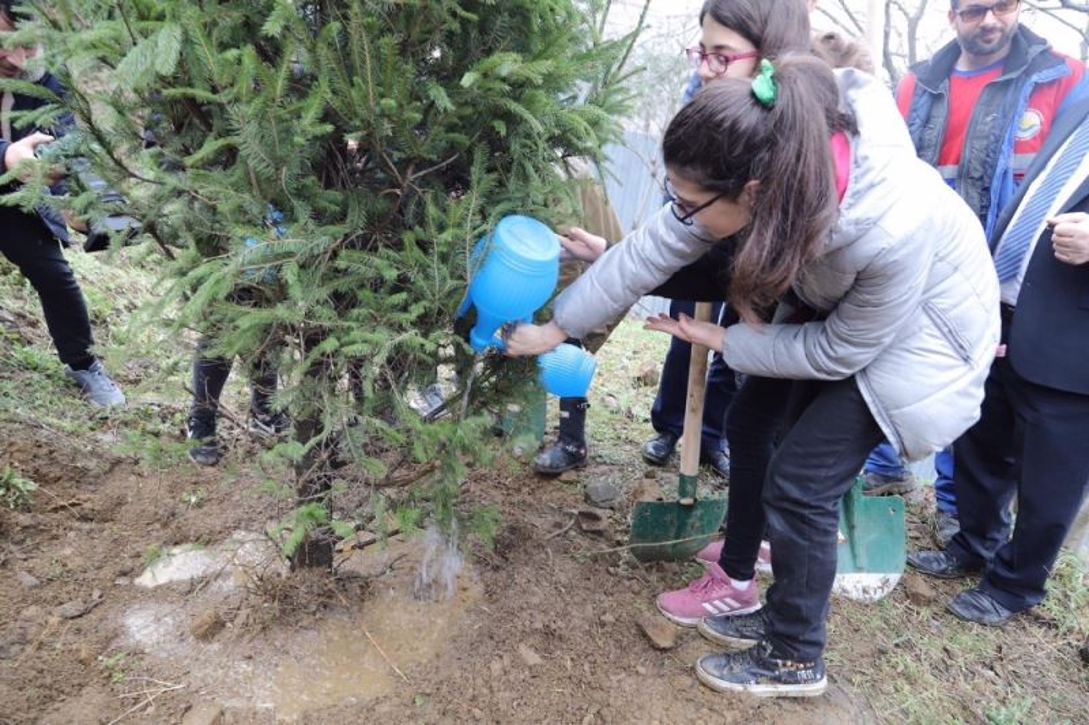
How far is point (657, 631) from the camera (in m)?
2.389
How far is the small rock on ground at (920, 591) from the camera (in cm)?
288.1
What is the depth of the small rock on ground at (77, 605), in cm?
218.4
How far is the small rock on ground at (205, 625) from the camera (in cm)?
210.7
